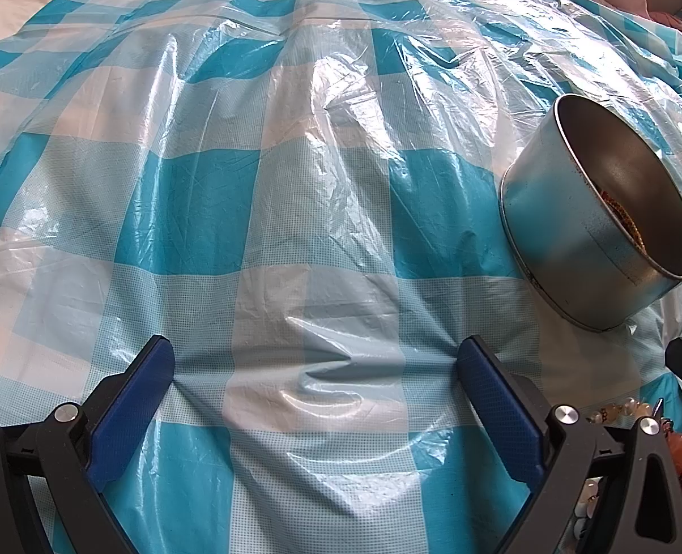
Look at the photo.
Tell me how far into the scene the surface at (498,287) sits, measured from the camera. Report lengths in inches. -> Roughly 4.7 inches from the viewpoint.
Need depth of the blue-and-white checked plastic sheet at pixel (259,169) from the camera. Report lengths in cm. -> Around 12.8 centimeters.
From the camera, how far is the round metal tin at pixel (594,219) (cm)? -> Roughly 9.4 centimeters from the viewpoint.
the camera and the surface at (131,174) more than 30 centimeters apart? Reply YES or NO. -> NO.
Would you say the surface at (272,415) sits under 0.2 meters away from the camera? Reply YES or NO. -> YES.
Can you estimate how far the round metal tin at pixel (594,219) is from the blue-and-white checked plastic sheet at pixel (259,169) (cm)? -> About 12.5 centimeters, straight-line.
